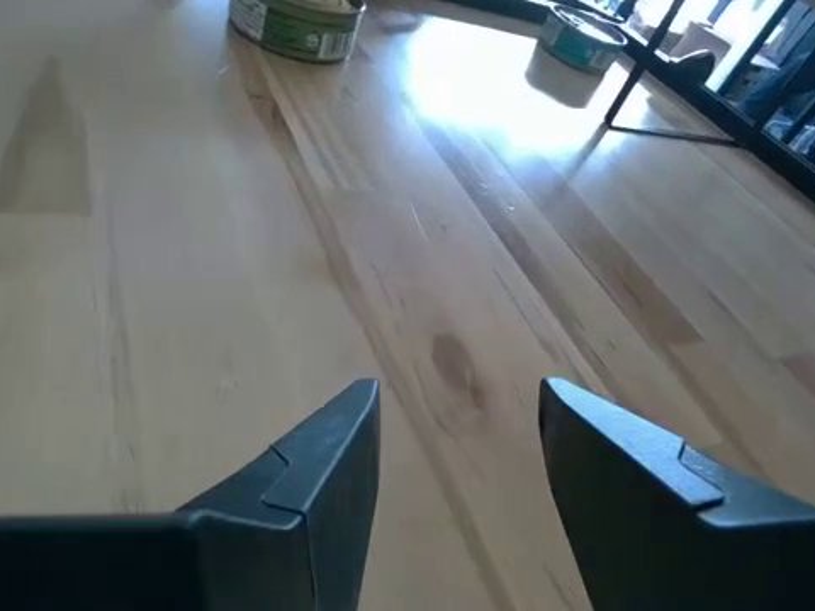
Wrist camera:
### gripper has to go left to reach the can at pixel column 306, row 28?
Yes.

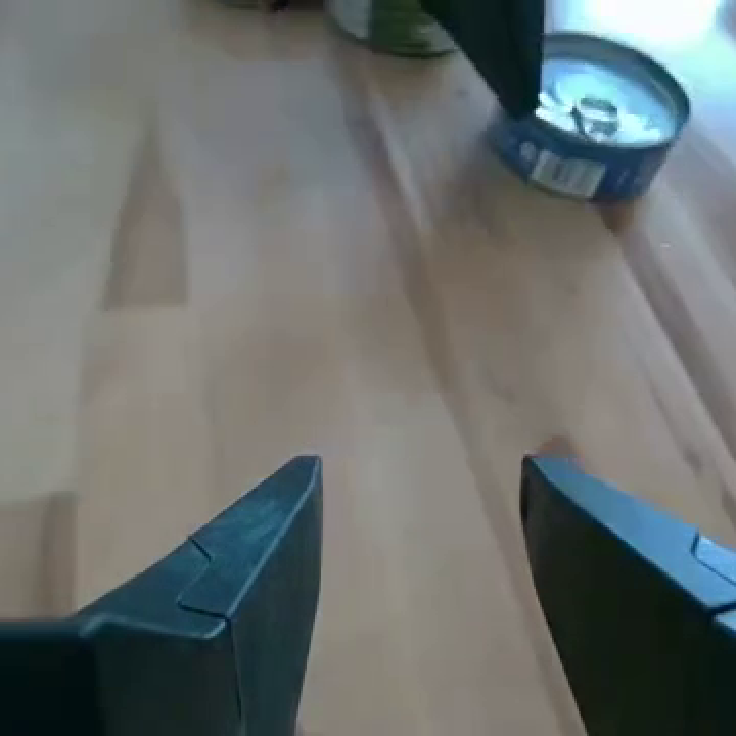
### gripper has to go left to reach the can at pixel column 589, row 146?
No.

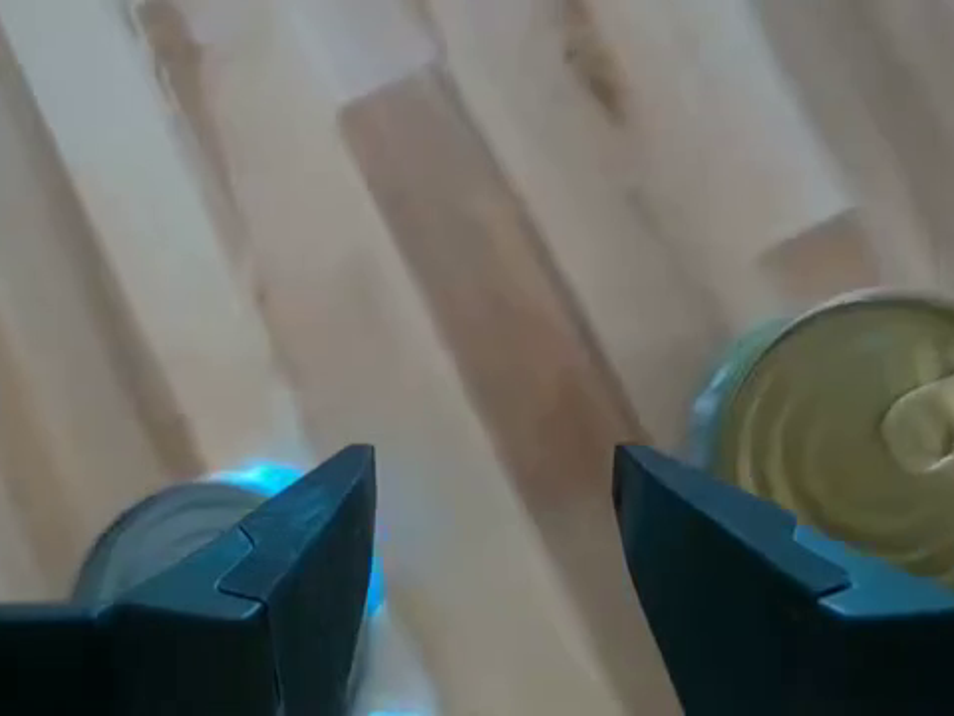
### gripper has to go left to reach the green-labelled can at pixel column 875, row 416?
No.

